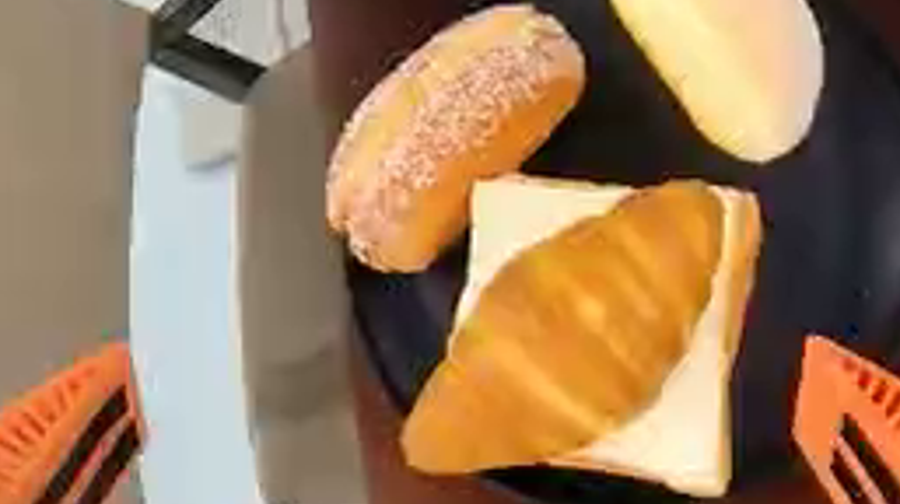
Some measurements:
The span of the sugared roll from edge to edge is 6.6cm.
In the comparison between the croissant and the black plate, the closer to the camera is the croissant.
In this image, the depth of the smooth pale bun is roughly 31.7cm.
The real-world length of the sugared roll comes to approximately 13.2cm.
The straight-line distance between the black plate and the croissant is 14.1cm.
